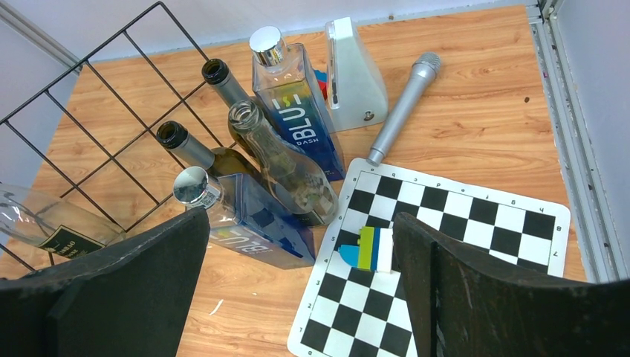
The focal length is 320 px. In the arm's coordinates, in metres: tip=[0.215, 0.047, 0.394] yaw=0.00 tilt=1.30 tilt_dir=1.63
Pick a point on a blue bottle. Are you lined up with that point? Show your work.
Blue bottle: pixel (256, 228)
Going straight down, the gripper lands at: (367, 285)
Error right in the image ≈ -0.090 m
Error up in the image ≈ 0.038 m
Image right, in the arm's axes = (cos(yaw), sin(yaw)) = (cos(0.00), sin(0.00)) = (1.000, 0.000)
Image up, in the arm's axes = (-sin(yaw), cos(yaw)) = (0.000, 1.000)
Move = error right × image right + error up × image up = -0.090 × (1.000, 0.000) + 0.038 × (0.000, 1.000) = (-0.090, 0.038) m
Target = tip + move = (0.215, 0.047) + (-0.090, 0.038) = (0.125, 0.085) m
Distance to move = √((-0.090)² + 0.038²) = 0.098 m
Lined up (within 0.02 m)? 0.098 ≥ 0.02, so no
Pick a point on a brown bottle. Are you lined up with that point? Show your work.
Brown bottle: pixel (221, 161)
Going straight down, the gripper lands at: (367, 285)
Error right in the image ≈ -0.146 m
Error up in the image ≈ 0.126 m
Image right, in the arm's axes = (cos(yaw), sin(yaw)) = (cos(0.00), sin(0.00)) = (1.000, 0.000)
Image up, in the arm's axes = (-sin(yaw), cos(yaw)) = (0.000, 1.000)
Move = error right × image right + error up × image up = -0.146 × (1.000, 0.000) + 0.126 × (0.000, 1.000) = (-0.146, 0.126) m
Target = tip + move = (0.215, 0.047) + (-0.146, 0.126) = (0.069, 0.173) m
Distance to move = √((-0.146)² + 0.126²) = 0.193 m
Lined up (within 0.02 m)? 0.193 ≥ 0.02, so no
